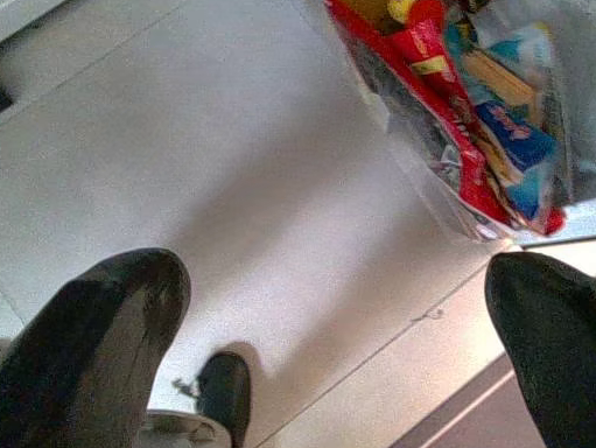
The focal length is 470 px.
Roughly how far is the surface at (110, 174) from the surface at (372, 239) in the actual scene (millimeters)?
My estimate is 383 millimeters.
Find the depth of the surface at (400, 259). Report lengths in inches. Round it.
It's roughly 26 inches from the lens.
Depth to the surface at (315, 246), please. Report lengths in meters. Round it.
Around 0.67 meters.
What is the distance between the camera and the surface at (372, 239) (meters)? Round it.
I'd say 0.67 meters.
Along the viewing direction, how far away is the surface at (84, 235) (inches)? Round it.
Close to 26 inches.
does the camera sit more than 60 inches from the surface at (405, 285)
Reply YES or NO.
NO
